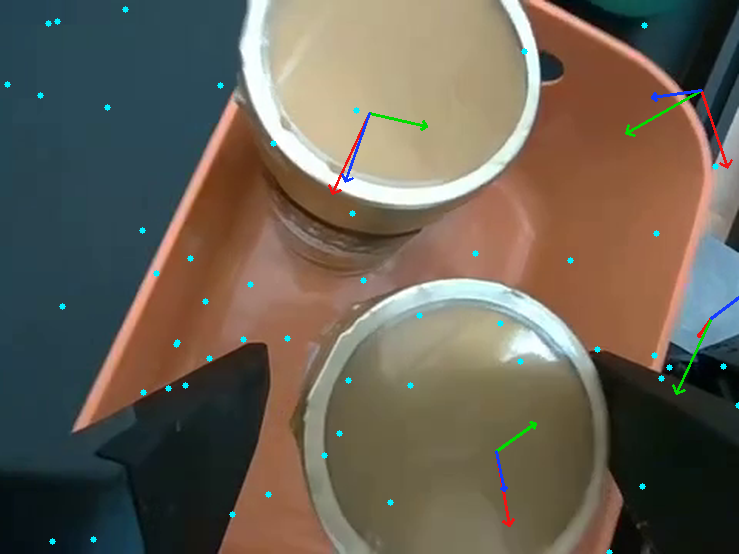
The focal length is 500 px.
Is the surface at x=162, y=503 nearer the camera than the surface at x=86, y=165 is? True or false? true
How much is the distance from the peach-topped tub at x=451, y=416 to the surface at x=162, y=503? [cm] Around 4.9 cm, point to point.
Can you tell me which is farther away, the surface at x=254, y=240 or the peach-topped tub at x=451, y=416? The surface at x=254, y=240 is the farther one.
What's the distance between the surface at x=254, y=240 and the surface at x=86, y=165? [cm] I'd say 7.2 cm.
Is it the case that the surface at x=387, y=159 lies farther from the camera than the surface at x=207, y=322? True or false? false
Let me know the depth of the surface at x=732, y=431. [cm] It's about 6.9 cm away.
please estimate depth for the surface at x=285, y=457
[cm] About 19.6 cm from the camera.
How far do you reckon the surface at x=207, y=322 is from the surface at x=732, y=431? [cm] Roughly 17.3 cm in a straight line.
